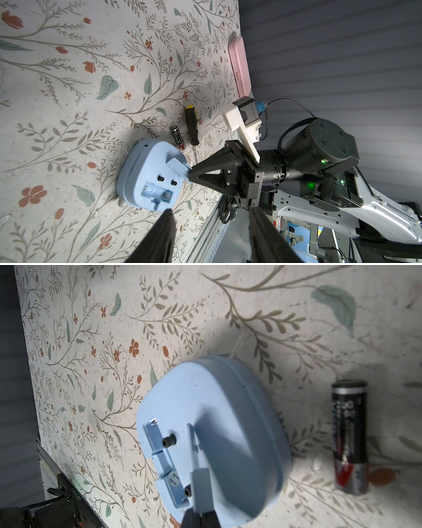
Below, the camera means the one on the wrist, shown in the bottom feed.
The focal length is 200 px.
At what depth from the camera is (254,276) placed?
0.121 meters

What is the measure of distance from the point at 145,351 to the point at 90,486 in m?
0.278

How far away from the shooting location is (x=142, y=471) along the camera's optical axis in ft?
0.744

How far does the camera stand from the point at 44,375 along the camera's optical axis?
0.408 meters

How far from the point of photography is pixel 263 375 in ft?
0.414

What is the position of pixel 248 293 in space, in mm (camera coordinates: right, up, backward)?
(22, 58, -125)

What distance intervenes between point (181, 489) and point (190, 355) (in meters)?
0.092

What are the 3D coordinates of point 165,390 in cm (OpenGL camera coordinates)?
(-2.8, 0.4, -12.1)

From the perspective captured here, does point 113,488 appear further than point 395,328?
Yes

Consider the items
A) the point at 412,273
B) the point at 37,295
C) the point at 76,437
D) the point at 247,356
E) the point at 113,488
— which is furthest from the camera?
the point at 37,295

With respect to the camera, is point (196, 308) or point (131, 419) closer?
point (196, 308)

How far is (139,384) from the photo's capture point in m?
0.206

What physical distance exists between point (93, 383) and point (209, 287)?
0.211 metres

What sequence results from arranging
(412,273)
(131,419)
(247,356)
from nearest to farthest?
(412,273)
(247,356)
(131,419)

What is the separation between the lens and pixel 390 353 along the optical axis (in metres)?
0.090

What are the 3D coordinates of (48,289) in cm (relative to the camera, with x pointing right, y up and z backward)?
(-26.1, 16.0, -32.3)

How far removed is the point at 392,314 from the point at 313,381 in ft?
0.127

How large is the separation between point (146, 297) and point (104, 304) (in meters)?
0.077

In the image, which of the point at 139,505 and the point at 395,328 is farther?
the point at 139,505

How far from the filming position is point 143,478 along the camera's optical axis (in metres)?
0.228

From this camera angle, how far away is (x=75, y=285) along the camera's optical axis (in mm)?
263

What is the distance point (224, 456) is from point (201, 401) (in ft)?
0.094

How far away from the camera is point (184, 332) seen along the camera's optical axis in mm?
160
